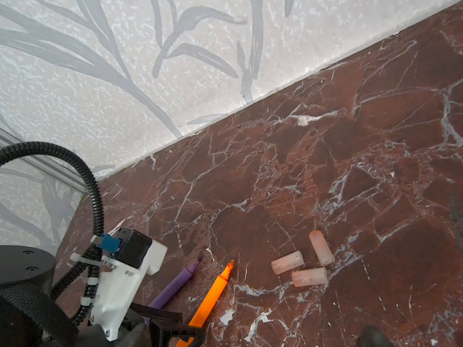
Hauling the pale pink pen cap at (318, 241) over to the purple pen at (182, 278), which side of the pale pink pen cap at (318, 241) is the trailing side, right or left?
right

In a pixel editor, which arrow, left or right, would you hold to drag a marker placed on the purple pen at (182, 278) over to the pale pink pen cap at (318, 241)?
right

